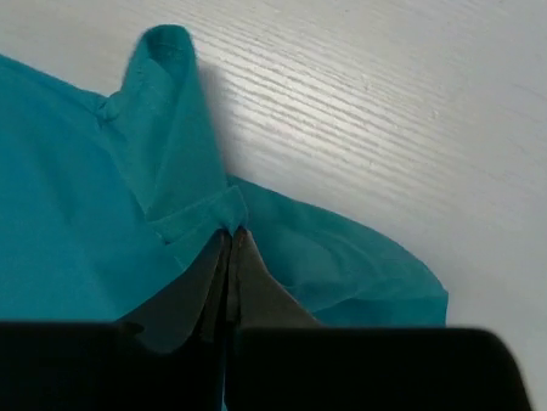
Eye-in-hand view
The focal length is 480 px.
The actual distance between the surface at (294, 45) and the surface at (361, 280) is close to 0.117 m.
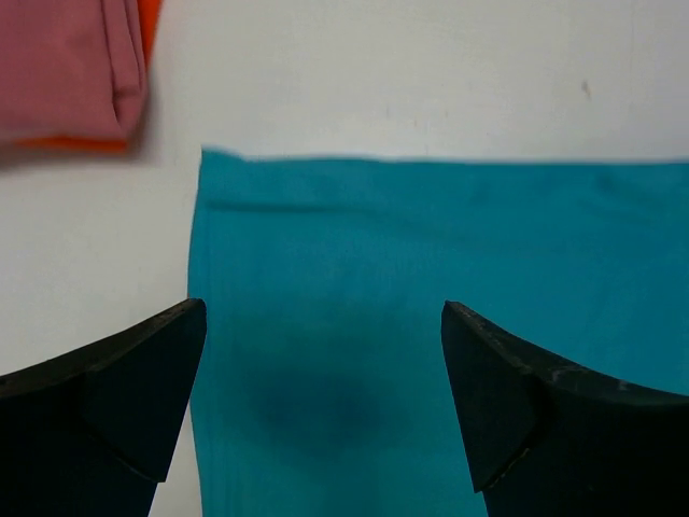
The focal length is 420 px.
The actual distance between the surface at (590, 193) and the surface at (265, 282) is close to 0.213 m.
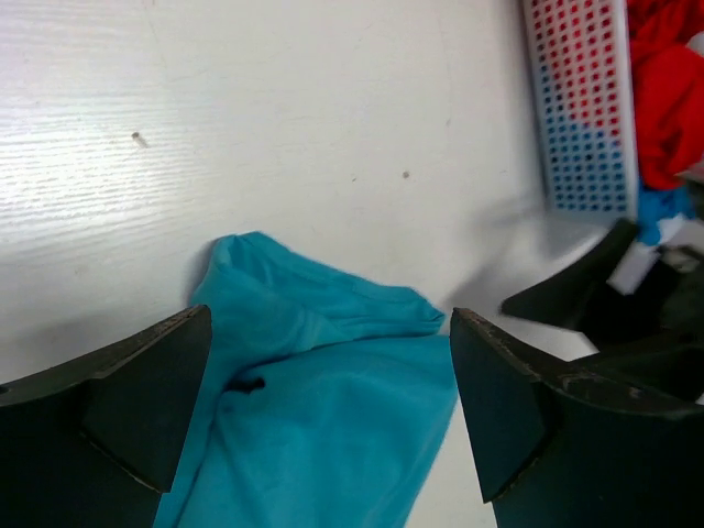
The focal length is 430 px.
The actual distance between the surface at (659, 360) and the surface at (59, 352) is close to 0.335 m.
